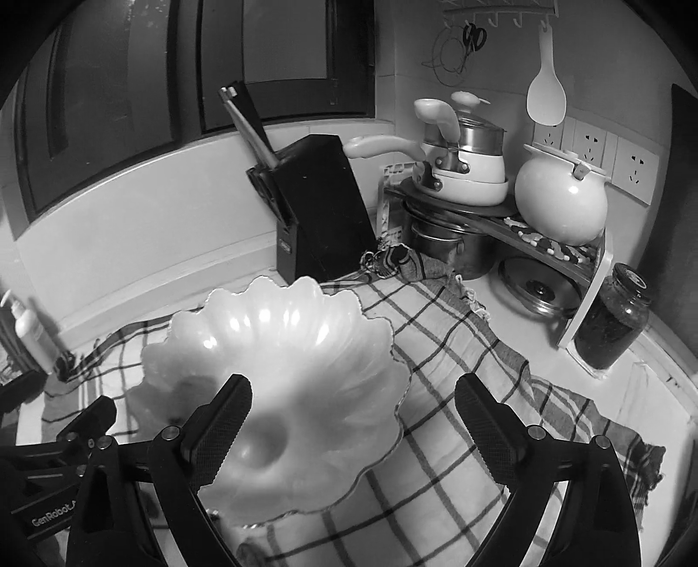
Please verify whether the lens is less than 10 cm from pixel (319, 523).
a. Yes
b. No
b. No
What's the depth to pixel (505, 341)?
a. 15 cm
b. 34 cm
b. 34 cm
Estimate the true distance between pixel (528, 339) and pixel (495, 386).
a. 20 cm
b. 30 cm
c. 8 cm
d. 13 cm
d. 13 cm
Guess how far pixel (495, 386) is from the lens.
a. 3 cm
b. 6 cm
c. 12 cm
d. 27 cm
d. 27 cm
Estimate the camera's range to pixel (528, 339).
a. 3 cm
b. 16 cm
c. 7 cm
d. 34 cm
d. 34 cm
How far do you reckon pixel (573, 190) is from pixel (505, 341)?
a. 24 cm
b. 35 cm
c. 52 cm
a. 24 cm
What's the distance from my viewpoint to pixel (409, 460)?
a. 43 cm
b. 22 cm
b. 22 cm
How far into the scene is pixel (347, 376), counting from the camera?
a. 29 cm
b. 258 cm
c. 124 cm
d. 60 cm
a. 29 cm
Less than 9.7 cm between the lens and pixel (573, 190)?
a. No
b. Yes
a. No
